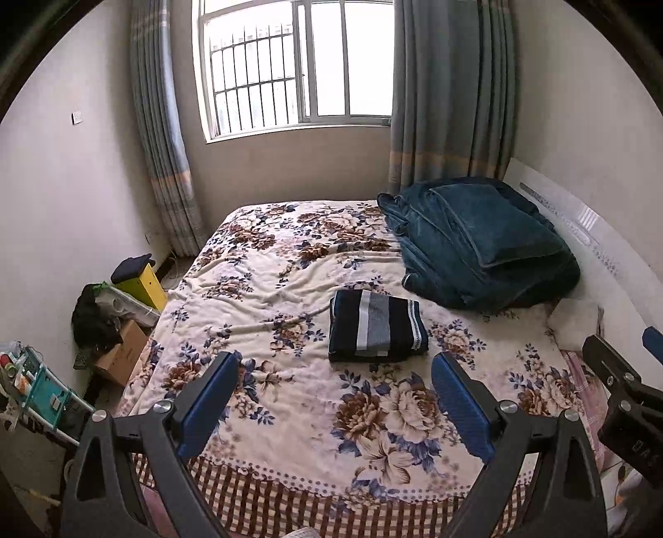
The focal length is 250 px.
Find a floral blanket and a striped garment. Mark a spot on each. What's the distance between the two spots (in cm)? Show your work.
Floral blanket: at (348, 449), depth ≈ 49.7 cm
Striped garment: at (371, 325), depth ≈ 70.6 cm
Difference in the image plane ≈ 27.4 cm
Depth difference = 70.6 − 49.7 = 20.9 cm
Straight-line distance = √(difference in the image plane² + depth difference²) = √(27.4² + 20.9²) = 34.5 cm
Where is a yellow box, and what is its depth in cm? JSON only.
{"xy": [146, 288], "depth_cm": 126.0}
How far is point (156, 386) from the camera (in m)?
0.611
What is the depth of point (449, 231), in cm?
92.7
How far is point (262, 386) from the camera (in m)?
0.654
